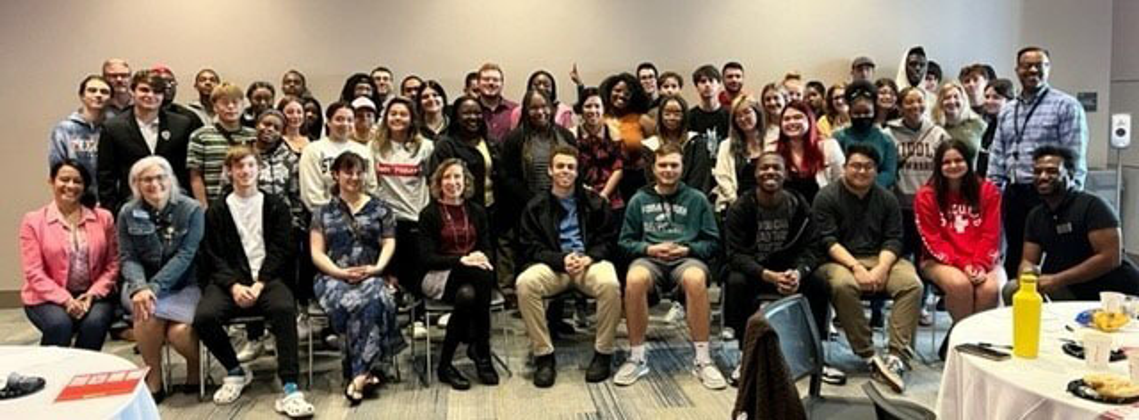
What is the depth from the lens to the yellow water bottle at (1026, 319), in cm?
223.2
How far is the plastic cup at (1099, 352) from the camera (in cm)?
212.7
